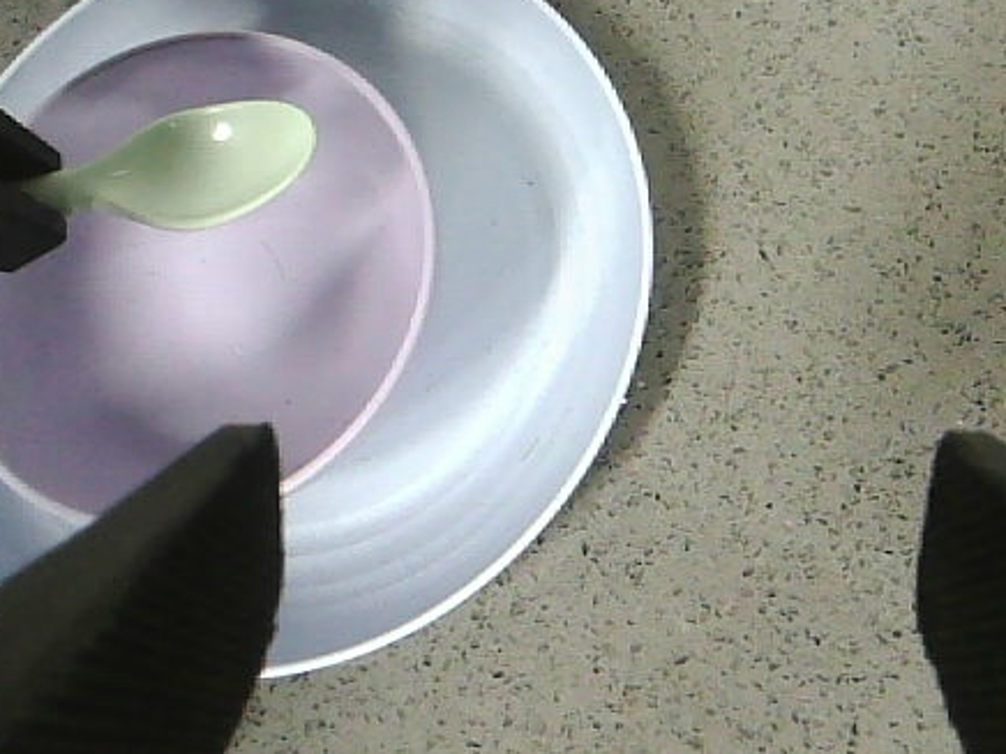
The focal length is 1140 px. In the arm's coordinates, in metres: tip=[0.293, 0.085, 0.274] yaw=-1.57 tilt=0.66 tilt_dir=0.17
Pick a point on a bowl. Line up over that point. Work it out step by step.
Bowl: at (95, 360)
Spot straight below the gripper: (695, 534)
Offset right in the image ≈ -0.171 m
Offset up in the image ≈ 0.046 m
Image right, in the arm's axes = (cos(yaw), sin(yaw)) = (cos(-1.57), sin(-1.57)) = (0.001, -1.000)
Image up, in the arm's axes = (-sin(yaw), cos(yaw)) = (1.000, 0.001)
Move = offset right * image right + offset up * image up = -0.171 * (0.001, -1.000) + 0.046 * (1.000, 0.001) = (0.046, 0.171) m
Goal = tip + move = (0.293, 0.085) + (0.046, 0.171) = (0.339, 0.256) m
Distance to move = sqrt(0.046^2 + 0.171^2) = 0.177 m
Lined up already (within 0.02 m)? 0.177 >= 0.02, so no
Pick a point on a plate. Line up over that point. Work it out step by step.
Plate: at (497, 418)
Spot straight below the gripper: (695, 534)
Offset right in the image ≈ -0.056 m
Offset up in the image ≈ 0.031 m
Image right, in the arm's axes = (cos(yaw), sin(yaw)) = (cos(-1.57), sin(-1.57)) = (0.001, -1.000)
Image up, in the arm's axes = (-sin(yaw), cos(yaw)) = (1.000, 0.001)
Move = offset right * image right + offset up * image up = -0.056 * (0.001, -1.000) + 0.031 * (1.000, 0.001) = (0.031, 0.056) m
Goal = tip + move = (0.293, 0.085) + (0.031, 0.056) = (0.324, 0.141) m
Distance to move = sqrt(0.031^2 + 0.056^2) = 0.064 m
Lined up already (within 0.02 m)? 0.064 >= 0.02, so no
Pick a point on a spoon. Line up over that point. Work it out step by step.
Spoon: at (204, 164)
Spot straight below the gripper: (695, 534)
Offset right in the image ≈ -0.117 m
Offset up in the image ≈ 0.085 m
Image right, in the arm's axes = (cos(yaw), sin(yaw)) = (cos(-1.57), sin(-1.57)) = (0.001, -1.000)
Image up, in the arm's axes = (-sin(yaw), cos(yaw)) = (1.000, 0.001)
Move = offset right * image right + offset up * image up = -0.117 * (0.001, -1.000) + 0.085 * (1.000, 0.001) = (0.085, 0.117) m
Goal = tip + move = (0.293, 0.085) + (0.085, 0.117) = (0.378, 0.202) m
Distance to move = sqrt(0.085^2 + 0.117^2) = 0.145 m
Lined up already (within 0.02 m)? 0.145 >= 0.02, so no
